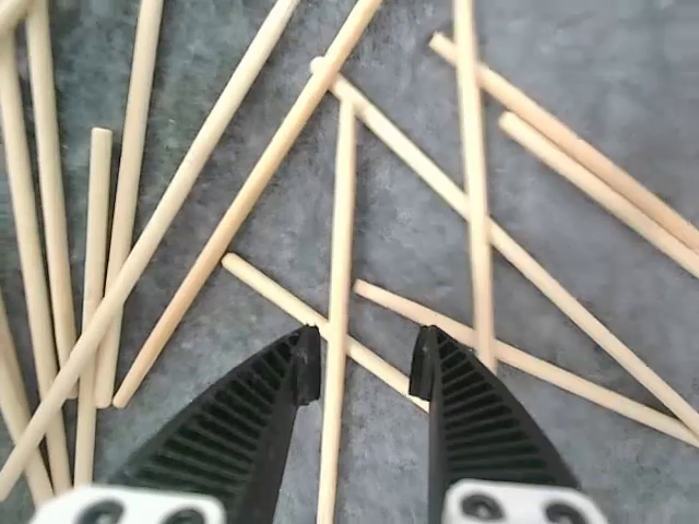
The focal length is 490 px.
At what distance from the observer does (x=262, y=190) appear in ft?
0.503

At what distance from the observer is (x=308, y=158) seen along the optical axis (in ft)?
0.502

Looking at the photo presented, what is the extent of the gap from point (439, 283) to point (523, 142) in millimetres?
51

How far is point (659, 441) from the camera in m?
0.174

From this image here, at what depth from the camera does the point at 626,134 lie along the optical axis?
15.4 centimetres

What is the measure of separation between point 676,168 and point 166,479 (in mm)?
165

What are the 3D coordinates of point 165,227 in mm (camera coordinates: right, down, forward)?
(-59, -11, 149)

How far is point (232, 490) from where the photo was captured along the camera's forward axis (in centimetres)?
7.9

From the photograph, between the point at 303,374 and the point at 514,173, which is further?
the point at 514,173

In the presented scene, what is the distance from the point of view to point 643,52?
0.491 feet

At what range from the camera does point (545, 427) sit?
0.172 m

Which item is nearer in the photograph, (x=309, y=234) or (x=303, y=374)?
(x=303, y=374)

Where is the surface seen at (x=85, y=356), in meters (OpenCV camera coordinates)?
(-0.084, 0.029, 0.152)

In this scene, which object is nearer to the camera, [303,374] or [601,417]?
[303,374]

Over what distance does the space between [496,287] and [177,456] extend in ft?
0.366

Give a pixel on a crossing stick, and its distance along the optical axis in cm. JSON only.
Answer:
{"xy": [274, 296], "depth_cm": 15.7}

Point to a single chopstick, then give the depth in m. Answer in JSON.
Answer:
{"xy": [340, 206], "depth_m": 0.151}

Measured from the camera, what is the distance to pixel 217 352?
0.164 meters

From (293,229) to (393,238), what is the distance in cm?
3.2
